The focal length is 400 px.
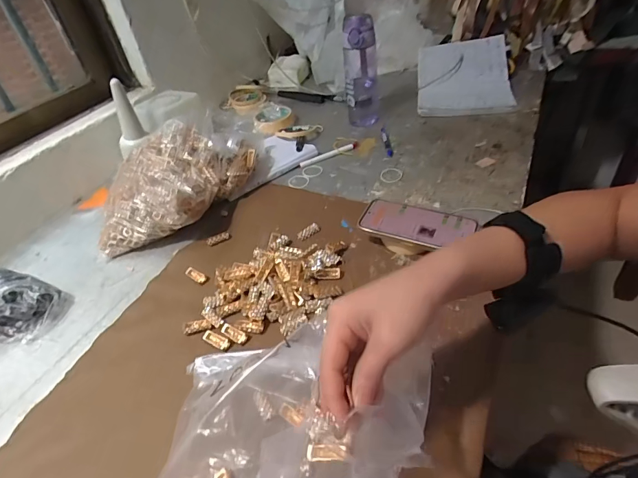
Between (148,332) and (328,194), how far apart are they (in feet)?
1.211

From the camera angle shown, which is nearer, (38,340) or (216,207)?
(38,340)

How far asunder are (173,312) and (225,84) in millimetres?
877

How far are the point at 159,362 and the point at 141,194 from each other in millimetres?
273

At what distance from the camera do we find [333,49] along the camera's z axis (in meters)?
1.133

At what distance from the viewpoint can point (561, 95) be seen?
120.2 cm

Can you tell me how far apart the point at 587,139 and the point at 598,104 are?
13.1 centimetres

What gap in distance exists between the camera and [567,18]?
953 millimetres

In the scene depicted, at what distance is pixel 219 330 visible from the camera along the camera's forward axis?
1.659 ft

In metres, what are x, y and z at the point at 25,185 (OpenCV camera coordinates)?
(-0.538, -0.098, 0.737)

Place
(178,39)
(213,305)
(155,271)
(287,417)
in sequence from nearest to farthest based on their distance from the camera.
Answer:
(287,417), (213,305), (155,271), (178,39)

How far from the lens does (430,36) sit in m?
1.168

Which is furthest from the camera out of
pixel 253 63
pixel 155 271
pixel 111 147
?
pixel 253 63

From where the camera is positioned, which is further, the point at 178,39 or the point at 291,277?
the point at 178,39

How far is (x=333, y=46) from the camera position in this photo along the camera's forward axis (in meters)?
1.139

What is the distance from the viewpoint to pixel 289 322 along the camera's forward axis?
1.633ft

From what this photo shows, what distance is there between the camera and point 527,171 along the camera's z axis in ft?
2.243

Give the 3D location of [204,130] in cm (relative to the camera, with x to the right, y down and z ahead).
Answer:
(-21.0, -19.8, 73.7)

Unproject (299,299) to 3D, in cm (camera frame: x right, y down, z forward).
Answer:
(-2.5, 7.8, 51.6)

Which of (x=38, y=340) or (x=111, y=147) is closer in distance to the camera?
(x=38, y=340)

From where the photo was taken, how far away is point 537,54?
1008 mm

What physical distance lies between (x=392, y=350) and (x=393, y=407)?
0.256ft

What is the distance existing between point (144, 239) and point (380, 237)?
1.233 feet
